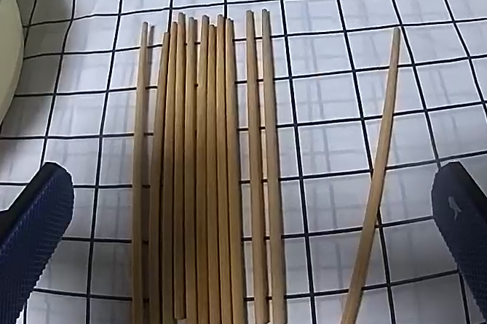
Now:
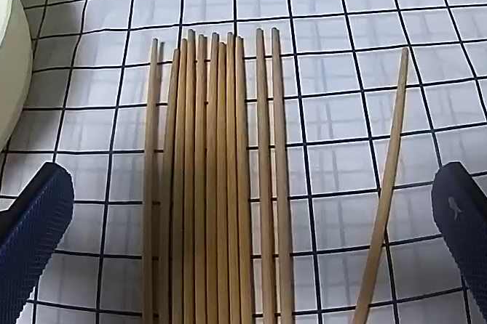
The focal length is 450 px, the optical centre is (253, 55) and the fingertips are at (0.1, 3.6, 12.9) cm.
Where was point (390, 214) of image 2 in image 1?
[383, 195]
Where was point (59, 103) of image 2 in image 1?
[50, 89]
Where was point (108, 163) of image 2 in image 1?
[98, 147]
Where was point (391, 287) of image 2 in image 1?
[384, 269]
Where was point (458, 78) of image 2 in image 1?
[451, 58]
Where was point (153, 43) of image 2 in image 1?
[143, 27]
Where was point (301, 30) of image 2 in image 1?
[291, 11]
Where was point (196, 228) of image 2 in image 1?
[186, 211]
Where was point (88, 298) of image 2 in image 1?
[78, 283]
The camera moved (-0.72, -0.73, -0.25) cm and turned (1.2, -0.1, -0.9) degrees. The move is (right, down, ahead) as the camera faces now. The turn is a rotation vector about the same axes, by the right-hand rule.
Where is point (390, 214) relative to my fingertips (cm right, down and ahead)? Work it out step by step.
Same point in image 1: (383, 195)
Lens distortion: too large to triangulate
Depth by eye ≈ 27.5 cm
Right of the camera ≈ 9.1 cm
Down from the camera ≈ 10.6 cm
Offset = (right, down, depth) − fingertips = (9.1, 10.6, 27.5) − (0.1, 3.6, 12.9) = (9.0, 7.0, 14.6) cm
If I closed now, would that point be between the fingertips? no
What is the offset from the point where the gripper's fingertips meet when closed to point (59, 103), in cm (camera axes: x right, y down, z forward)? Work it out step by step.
Same point in image 1: (50, 89)
Lens distortion: too large to triangulate
Depth by eye ≈ 34.5 cm
Right of the camera ≈ -16.0 cm
Down from the camera ≈ 4.0 cm
Offset = (right, down, depth) − fingertips = (-16.0, 4.0, 34.5) − (0.1, 3.6, 12.9) = (-16.1, 0.4, 21.6) cm
If I closed now, would that point be between the fingertips? no
